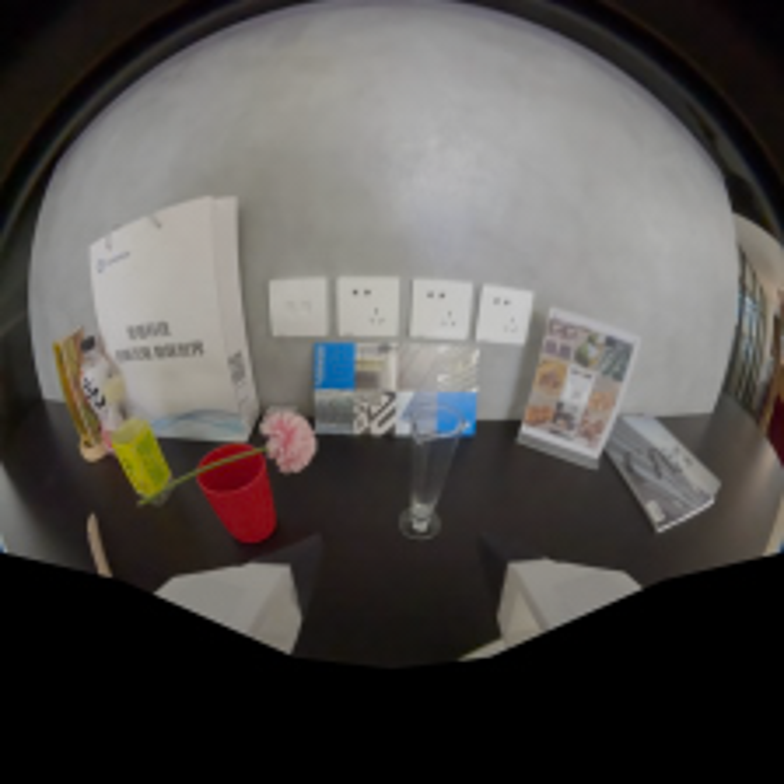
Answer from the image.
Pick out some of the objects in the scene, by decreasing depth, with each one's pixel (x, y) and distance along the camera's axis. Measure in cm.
white wall socket: [505, 313], 42.0 cm
white wall socket: [439, 309], 41.6 cm
white wall socket: [369, 306], 41.1 cm
white wall socket: [299, 306], 40.5 cm
white paper bag: [166, 285], 28.5 cm
pink carnation flower: [292, 446], 27.6 cm
yellow cup: [138, 449], 25.3 cm
clear glass vase: [439, 432], 24.0 cm
red plastic cup: [239, 491], 23.3 cm

